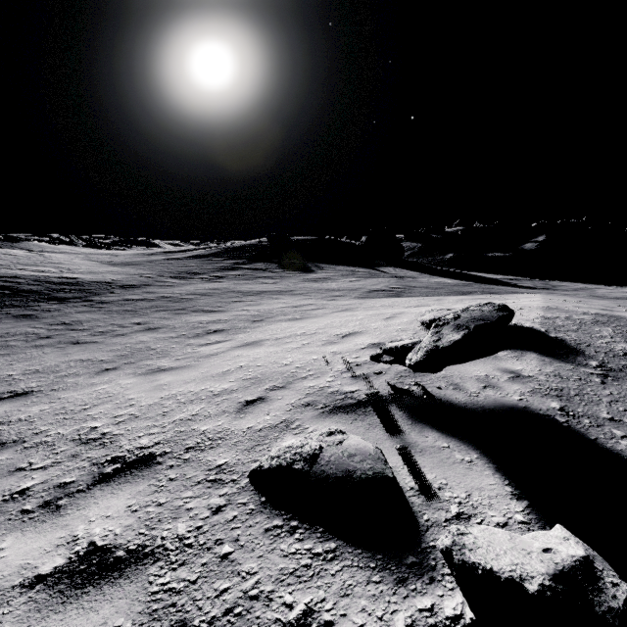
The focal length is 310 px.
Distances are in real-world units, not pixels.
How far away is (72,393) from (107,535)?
413cm

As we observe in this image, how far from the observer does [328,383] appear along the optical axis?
12.9 ft

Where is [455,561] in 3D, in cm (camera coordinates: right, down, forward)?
(63, 111, 141)

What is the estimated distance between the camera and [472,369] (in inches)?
144

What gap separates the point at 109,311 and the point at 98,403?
8.25 metres

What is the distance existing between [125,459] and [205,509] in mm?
1290

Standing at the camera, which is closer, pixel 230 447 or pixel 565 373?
pixel 230 447

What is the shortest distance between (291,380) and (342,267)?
20.0 meters

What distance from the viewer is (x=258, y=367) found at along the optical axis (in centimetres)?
494

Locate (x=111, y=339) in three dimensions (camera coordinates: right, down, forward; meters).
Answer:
(-5.36, 0.69, 8.31)

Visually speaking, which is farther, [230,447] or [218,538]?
[230,447]

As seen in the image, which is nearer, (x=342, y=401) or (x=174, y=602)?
(x=174, y=602)

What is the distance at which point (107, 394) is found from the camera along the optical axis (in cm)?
488

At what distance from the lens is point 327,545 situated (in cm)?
178

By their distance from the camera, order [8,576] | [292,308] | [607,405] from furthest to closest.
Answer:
[292,308], [607,405], [8,576]

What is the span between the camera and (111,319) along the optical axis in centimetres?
1034

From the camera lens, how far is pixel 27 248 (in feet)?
121

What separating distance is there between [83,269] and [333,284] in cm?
1642

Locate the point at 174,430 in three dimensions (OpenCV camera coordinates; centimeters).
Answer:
(-149, 126, 338)

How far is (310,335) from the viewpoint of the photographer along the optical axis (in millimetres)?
6562

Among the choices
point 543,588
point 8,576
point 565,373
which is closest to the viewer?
point 543,588

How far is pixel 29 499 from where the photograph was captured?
260 cm

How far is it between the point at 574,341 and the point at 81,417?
661 cm
